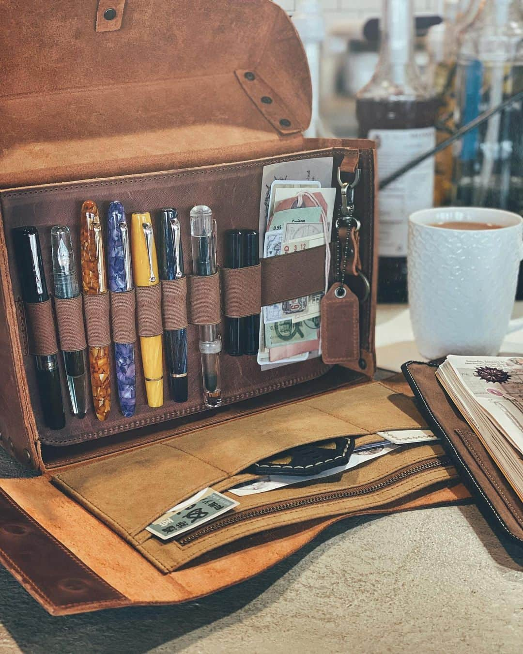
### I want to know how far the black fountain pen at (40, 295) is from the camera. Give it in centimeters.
77.2

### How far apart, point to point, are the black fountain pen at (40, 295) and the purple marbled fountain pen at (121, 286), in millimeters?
57

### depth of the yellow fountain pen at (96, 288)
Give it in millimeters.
794

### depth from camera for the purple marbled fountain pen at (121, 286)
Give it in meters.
0.801

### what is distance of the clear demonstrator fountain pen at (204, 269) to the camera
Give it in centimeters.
82.6

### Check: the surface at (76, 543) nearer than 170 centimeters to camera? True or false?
true

